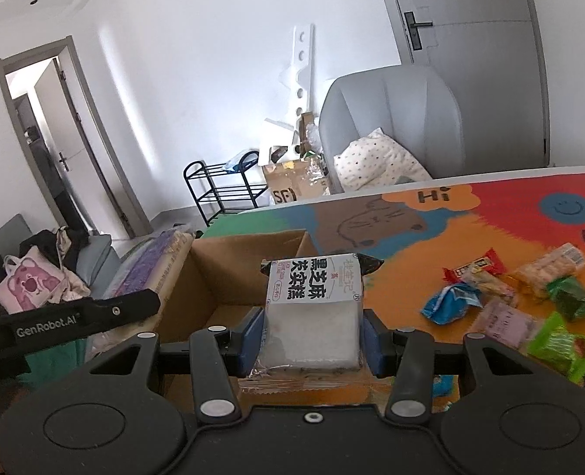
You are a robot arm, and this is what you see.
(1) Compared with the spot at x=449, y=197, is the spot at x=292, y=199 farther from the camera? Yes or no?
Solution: Yes
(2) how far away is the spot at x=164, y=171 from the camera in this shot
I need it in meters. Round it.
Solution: It's 2.7 m away.
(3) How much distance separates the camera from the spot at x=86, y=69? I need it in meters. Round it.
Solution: Roughly 2.2 m.
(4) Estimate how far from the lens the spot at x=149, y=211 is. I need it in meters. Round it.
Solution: Looks like 2.9 m.
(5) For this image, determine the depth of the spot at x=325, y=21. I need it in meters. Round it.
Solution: The spot at x=325, y=21 sits about 1.6 m away.
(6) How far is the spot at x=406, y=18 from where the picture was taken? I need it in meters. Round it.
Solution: The camera is 1.5 m from the spot at x=406, y=18.
